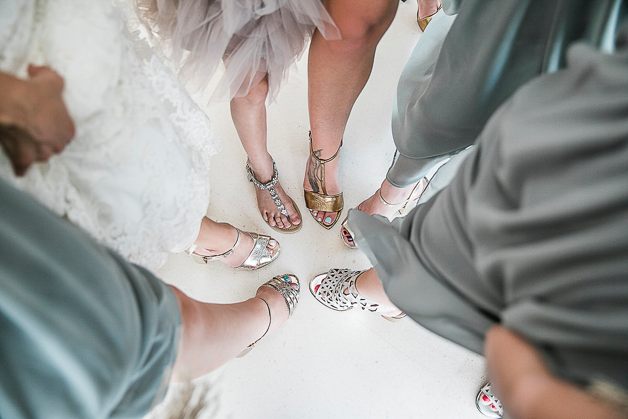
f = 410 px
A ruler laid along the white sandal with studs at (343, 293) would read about 0.221 m.
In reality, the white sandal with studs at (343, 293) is 0.098 m wide.
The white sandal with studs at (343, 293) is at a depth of 0.912 m.
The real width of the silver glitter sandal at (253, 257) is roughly 0.101 m.
